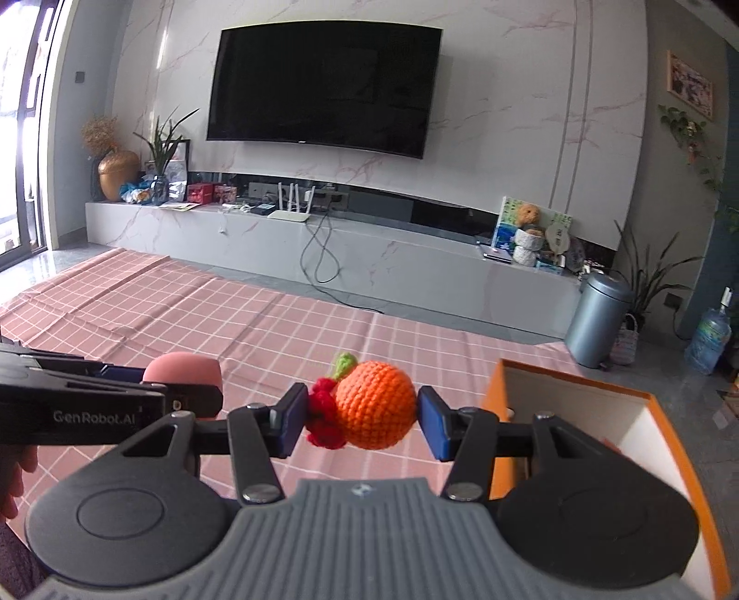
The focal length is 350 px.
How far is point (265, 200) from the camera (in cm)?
185.0
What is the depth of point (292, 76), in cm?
143.6
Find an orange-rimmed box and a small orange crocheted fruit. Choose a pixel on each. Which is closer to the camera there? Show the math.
Orange-rimmed box: at (627, 417), depth ≈ 31.1 cm
Small orange crocheted fruit: at (375, 399), depth ≈ 13.6 cm
Depths: 13.6 < 31.1
Closer to the camera: small orange crocheted fruit
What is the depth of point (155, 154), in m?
1.67
